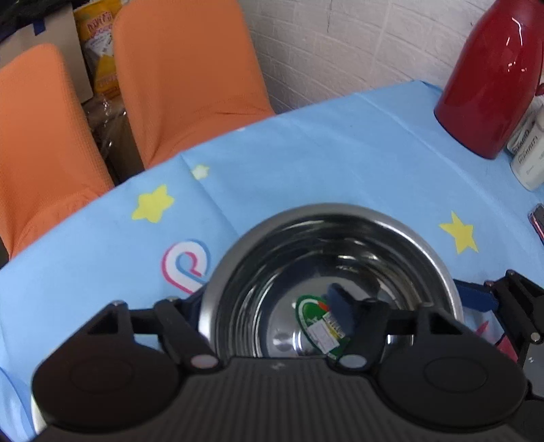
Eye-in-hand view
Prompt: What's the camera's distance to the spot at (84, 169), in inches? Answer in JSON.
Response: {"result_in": 17.0}

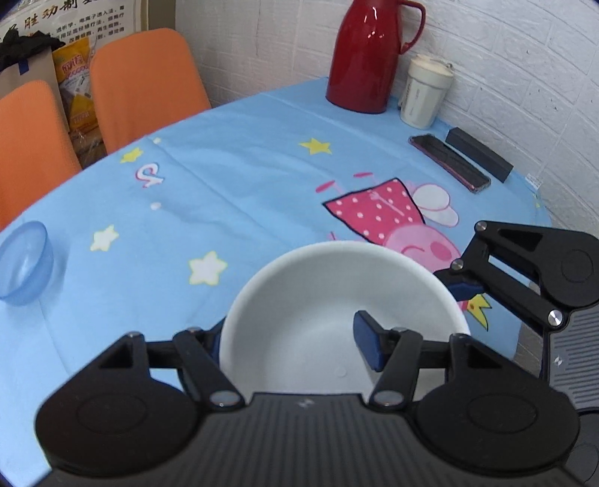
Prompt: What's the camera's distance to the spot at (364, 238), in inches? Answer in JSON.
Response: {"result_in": 11.4}

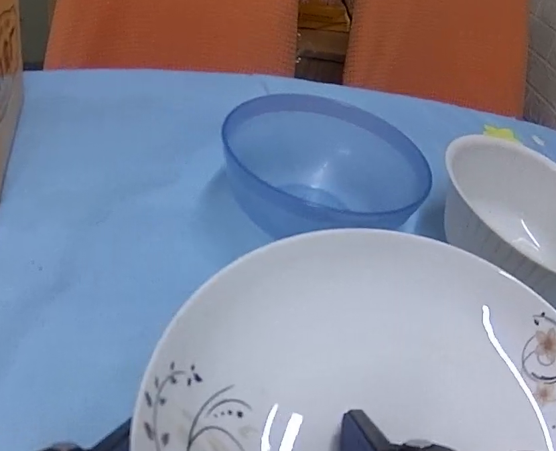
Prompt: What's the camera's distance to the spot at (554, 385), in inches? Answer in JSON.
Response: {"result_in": 6.3}

